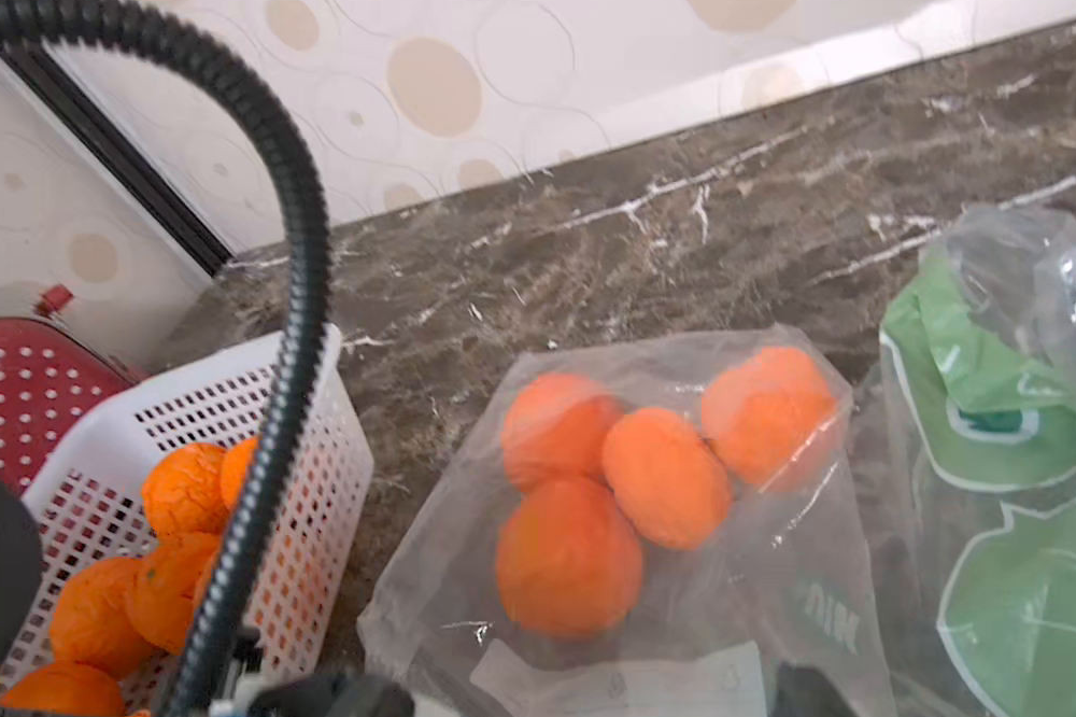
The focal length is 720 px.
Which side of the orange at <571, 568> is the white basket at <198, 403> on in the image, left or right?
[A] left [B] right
[A]
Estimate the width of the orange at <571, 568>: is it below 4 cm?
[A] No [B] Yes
[A]
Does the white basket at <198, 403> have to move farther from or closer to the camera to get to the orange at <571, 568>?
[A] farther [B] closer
[B]
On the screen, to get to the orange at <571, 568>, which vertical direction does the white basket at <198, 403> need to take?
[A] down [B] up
[A]
